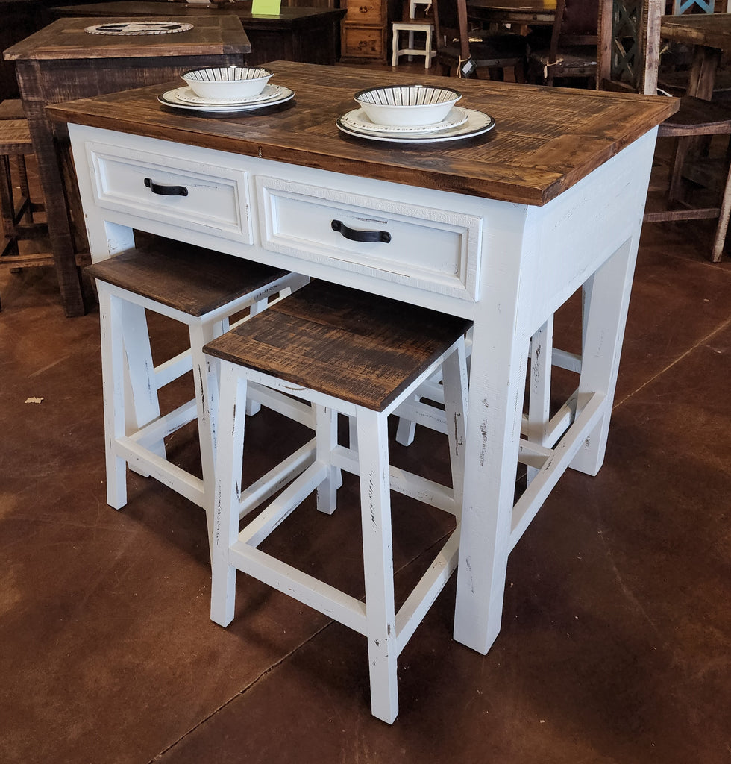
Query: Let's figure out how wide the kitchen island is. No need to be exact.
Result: It measures about 4 feet.
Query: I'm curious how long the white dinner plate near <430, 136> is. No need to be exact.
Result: About 1 foot.
